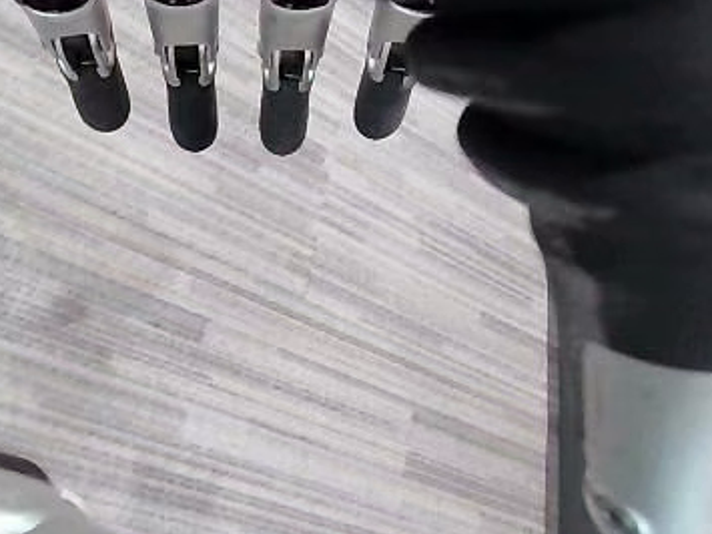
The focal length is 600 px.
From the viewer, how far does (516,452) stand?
954 millimetres

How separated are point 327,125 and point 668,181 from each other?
880 mm

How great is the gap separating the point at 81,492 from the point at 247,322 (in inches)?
10.61

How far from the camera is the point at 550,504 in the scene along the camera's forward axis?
957 mm

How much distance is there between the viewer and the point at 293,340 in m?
0.768

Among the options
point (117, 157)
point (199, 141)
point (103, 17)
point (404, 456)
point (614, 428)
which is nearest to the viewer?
point (614, 428)

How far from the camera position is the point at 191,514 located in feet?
2.033

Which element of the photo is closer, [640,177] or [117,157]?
[640,177]

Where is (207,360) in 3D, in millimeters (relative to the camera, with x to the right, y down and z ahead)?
(-172, 109, 684)

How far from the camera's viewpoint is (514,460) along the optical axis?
0.946m

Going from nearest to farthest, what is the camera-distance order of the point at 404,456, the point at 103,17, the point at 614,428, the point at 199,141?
1. the point at 614,428
2. the point at 103,17
3. the point at 199,141
4. the point at 404,456

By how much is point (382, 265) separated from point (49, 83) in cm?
50.4

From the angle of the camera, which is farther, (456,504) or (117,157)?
(456,504)

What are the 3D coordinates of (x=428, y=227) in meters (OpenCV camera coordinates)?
(0.111, -0.060, 0.992)

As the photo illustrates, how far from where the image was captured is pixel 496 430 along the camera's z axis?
94.5cm

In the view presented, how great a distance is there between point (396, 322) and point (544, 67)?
83.0 cm

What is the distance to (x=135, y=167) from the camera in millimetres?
697

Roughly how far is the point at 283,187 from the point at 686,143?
78.3 cm

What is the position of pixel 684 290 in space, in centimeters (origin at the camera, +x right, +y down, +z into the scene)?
(3.6, 0.3, 7.5)

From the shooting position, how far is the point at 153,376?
0.637 m

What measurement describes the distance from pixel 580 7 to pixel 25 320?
24.55 inches

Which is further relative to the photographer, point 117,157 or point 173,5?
point 117,157

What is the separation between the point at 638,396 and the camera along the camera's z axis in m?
0.085
